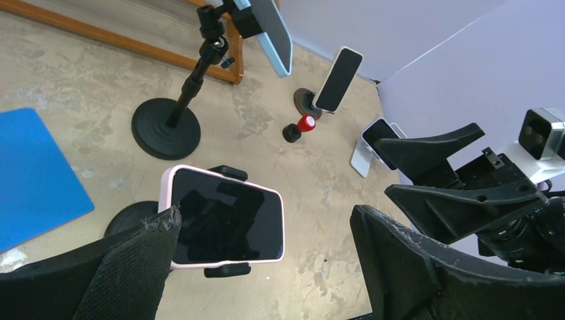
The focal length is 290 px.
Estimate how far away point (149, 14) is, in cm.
54.4
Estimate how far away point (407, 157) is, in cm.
35.1
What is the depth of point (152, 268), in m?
0.113
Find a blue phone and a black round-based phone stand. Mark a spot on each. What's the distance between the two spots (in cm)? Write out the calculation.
Blue phone: at (275, 41), depth ≈ 30.1 cm
Black round-based phone stand: at (169, 143), depth ≈ 46.6 cm
Difference across the image ≈ 20.3 cm
Depth difference = 46.6 − 30.1 = 16.5 cm
Straight-line distance = √(difference across the image² + depth difference²) = √(20.3² + 16.5²) = 26.2 cm
